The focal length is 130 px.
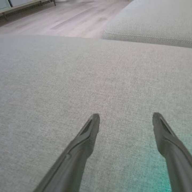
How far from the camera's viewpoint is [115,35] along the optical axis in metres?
0.468

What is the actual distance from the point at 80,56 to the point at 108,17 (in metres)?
1.928

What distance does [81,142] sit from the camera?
8.1 centimetres

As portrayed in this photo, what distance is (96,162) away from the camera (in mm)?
109

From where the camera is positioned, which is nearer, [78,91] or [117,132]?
[117,132]

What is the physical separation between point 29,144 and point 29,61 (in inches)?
6.47

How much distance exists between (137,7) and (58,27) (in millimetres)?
1336

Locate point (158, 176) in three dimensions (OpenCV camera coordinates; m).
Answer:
(0.048, 0.064, 0.091)

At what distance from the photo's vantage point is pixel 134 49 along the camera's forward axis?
0.256 metres

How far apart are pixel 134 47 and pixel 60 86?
6.90 inches

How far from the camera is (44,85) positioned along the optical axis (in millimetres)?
194

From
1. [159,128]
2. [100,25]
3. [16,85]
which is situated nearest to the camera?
[159,128]

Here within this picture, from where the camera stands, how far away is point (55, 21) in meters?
1.951

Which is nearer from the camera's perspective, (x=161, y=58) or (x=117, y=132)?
(x=117, y=132)

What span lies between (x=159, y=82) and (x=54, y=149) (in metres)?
0.145

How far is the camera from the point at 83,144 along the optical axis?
0.079 m

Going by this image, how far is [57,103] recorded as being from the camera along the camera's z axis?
0.539ft

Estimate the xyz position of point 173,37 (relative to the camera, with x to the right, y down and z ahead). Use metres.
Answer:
(0.246, -0.192, 0.391)

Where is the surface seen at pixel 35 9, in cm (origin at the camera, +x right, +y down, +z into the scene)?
(-104.8, -153.2, 264.4)

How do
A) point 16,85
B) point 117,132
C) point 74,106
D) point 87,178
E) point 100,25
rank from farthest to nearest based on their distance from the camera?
point 100,25, point 16,85, point 74,106, point 117,132, point 87,178

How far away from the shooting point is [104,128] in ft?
0.424

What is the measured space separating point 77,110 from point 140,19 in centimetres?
47.2

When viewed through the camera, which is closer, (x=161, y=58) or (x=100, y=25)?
(x=161, y=58)
